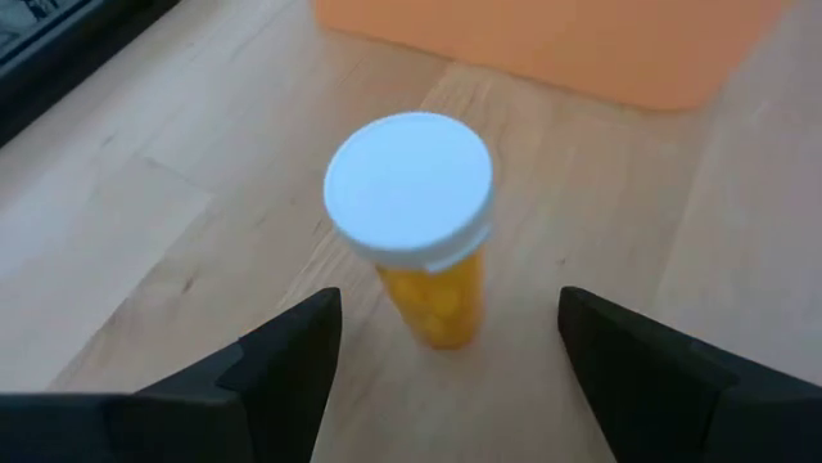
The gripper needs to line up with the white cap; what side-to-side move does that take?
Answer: Left 0.4 in.
